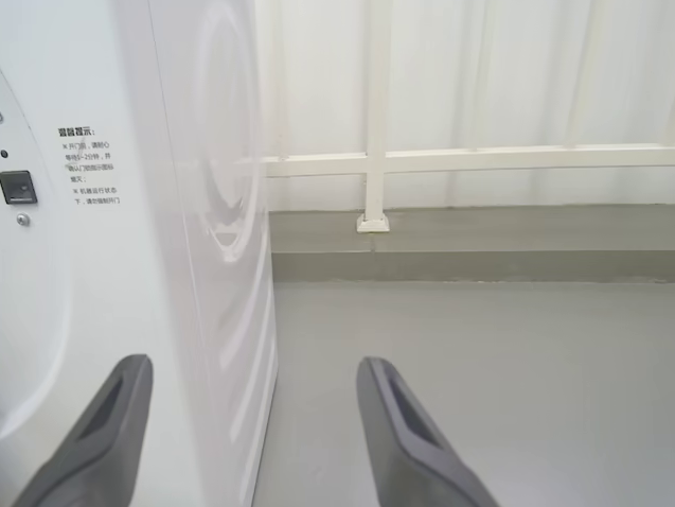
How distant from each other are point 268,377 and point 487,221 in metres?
0.786

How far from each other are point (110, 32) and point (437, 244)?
1.040m

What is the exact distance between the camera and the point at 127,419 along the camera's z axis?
8.1cm

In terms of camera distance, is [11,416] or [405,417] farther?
[11,416]

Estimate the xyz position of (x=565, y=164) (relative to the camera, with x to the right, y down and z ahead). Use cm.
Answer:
(48.7, -18.7, 128.5)

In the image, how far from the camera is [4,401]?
399 millimetres

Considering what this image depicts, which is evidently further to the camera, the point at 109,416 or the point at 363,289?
the point at 363,289

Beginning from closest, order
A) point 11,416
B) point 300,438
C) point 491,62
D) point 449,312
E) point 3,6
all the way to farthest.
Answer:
1. point 3,6
2. point 11,416
3. point 300,438
4. point 449,312
5. point 491,62

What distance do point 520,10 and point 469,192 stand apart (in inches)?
15.67

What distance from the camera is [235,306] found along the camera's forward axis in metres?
0.535

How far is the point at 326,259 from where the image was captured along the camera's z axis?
1.233m

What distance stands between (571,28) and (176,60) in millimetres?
1052

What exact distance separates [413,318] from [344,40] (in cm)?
60.2

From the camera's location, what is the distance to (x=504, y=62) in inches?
48.05

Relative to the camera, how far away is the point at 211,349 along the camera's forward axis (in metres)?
0.441

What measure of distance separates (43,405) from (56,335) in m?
0.067

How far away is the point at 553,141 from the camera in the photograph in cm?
128.2

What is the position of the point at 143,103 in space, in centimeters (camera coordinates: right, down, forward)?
(-11.4, -8.9, 30.6)

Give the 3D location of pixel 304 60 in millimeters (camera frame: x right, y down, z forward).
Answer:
(-79, -416, 1210)

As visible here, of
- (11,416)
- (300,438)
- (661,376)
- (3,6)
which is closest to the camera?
(3,6)

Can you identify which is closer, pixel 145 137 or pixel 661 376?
pixel 145 137

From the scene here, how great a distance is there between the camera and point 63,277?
34.1 cm

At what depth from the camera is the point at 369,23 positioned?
3.858 feet
